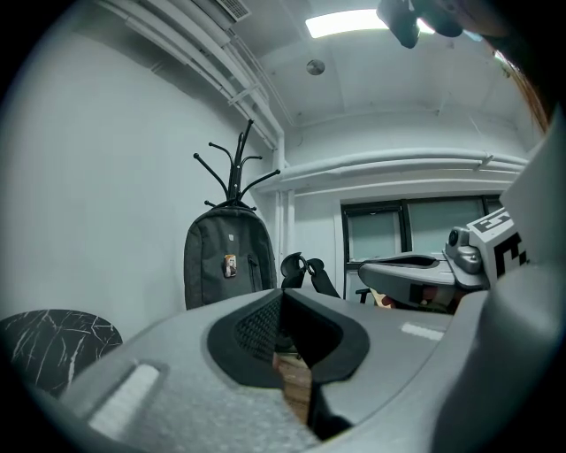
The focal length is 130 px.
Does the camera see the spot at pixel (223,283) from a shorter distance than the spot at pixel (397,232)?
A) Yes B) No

A

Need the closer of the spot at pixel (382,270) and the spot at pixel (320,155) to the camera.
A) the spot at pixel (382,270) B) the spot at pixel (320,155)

A

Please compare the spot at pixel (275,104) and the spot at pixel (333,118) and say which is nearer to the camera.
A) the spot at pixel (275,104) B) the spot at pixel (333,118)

A

